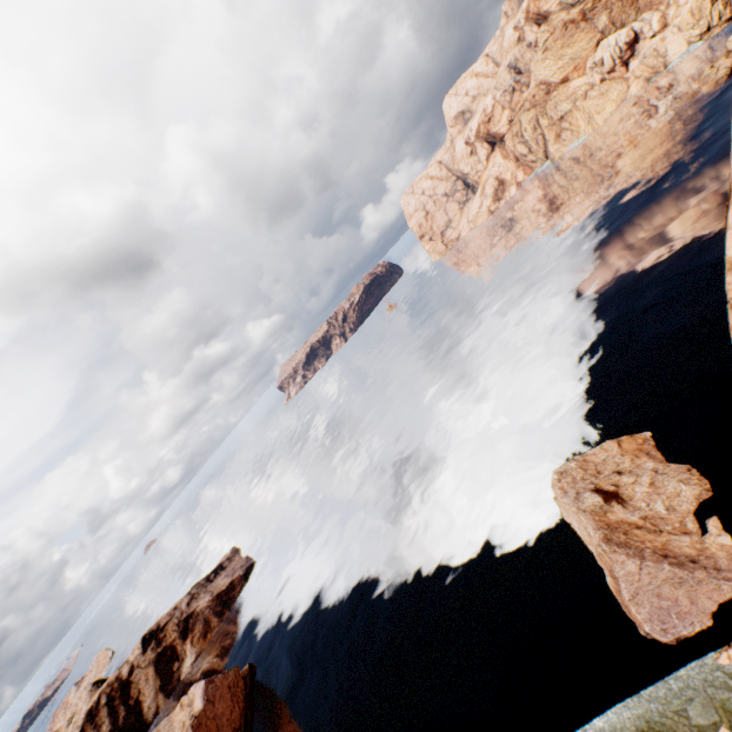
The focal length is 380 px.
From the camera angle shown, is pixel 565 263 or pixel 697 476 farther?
pixel 565 263

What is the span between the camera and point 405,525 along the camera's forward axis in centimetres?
4575

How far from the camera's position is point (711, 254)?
37.0 m

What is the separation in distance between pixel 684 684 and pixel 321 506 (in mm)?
58483

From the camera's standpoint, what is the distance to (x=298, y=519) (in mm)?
75637

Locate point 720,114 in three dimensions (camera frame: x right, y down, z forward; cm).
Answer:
(5073, -3587, 5439)

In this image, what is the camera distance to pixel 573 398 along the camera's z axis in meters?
38.2

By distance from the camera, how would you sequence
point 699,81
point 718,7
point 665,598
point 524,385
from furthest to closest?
point 718,7 > point 699,81 > point 524,385 > point 665,598

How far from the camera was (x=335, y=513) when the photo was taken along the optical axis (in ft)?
209

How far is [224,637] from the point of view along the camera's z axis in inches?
2549

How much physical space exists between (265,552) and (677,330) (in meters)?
77.6

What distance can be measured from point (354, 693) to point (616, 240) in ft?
205

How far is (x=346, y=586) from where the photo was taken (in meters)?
46.6

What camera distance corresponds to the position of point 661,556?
22.0m

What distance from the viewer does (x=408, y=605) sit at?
36.4 metres

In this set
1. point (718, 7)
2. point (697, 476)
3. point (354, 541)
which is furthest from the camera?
point (718, 7)

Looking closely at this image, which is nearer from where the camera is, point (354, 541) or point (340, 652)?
point (340, 652)

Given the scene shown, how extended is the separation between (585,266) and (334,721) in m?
61.7

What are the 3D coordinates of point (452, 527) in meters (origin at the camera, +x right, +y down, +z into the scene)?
(9.04, 16.85, 39.08)

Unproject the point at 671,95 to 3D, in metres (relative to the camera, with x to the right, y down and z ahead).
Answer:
(59.83, -52.83, 74.51)

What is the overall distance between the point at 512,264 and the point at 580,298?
32482 millimetres

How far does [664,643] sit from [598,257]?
48377mm

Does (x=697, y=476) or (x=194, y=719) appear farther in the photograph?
(x=194, y=719)
